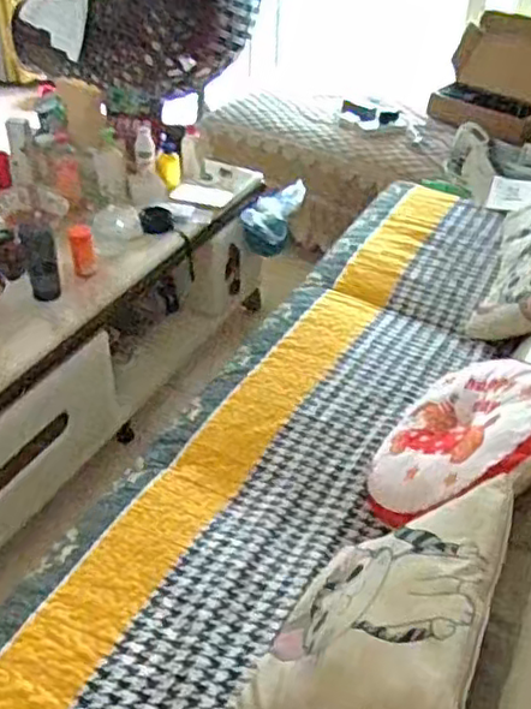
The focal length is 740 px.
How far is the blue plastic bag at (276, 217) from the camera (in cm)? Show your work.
Opposite edges: (298, 179), (267, 257)
Physical span ≈ 22.4 cm
Span in the image = √((298 − 267)² + (257 − 179)²) = 84 px
Distance from the camera = focal length × physical span / span in the image = 740 × 22.4 / 84 = 197.3 cm
